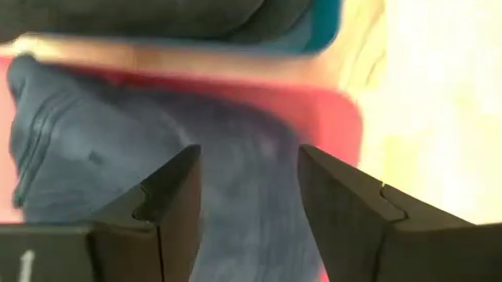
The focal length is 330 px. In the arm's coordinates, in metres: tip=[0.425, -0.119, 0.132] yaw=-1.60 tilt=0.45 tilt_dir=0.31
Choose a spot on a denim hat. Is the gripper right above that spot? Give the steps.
Denim hat: pixel (100, 131)
Going straight down, the gripper lands at: (263, 147)
Gap right in the picture ~ -0.079 m
Gap up in the picture ~ 0.011 m
Picture right, in the arm's axes = (cos(yaw), sin(yaw)) = (cos(-1.60), sin(-1.60)) = (-0.029, -1.000)
Picture up, in the arm's axes = (-sin(yaw), cos(yaw)) = (1.000, -0.029)
Move = gap right * picture right + gap up * picture up = -0.079 * (-0.029, -1.000) + 0.011 * (1.000, -0.029) = (0.013, 0.079) m
New position = tip + move = (0.425, -0.119) + (0.013, 0.079) = (0.438, -0.040) m
Length of the move = sqrt(0.013**2 + 0.079**2) = 0.080 m
Lined up (within 0.02 m)? 0.080 >= 0.02, so no
